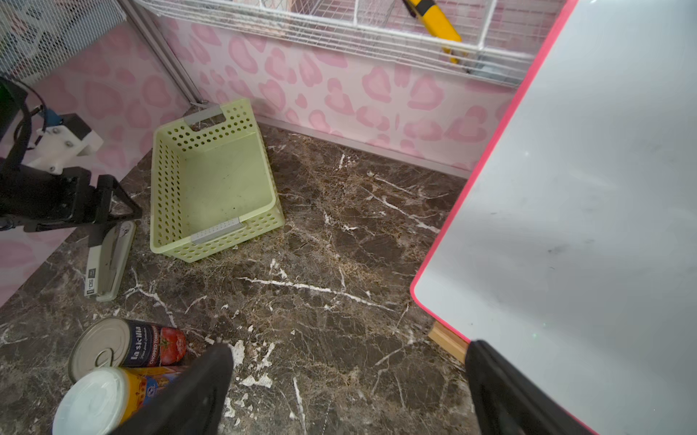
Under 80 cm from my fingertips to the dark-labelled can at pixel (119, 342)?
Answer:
Yes.
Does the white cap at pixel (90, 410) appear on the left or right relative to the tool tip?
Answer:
left
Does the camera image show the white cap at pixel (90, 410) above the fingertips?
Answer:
No.
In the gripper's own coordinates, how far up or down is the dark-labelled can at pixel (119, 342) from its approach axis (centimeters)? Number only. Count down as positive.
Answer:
18
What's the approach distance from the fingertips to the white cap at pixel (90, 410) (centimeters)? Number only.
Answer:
7
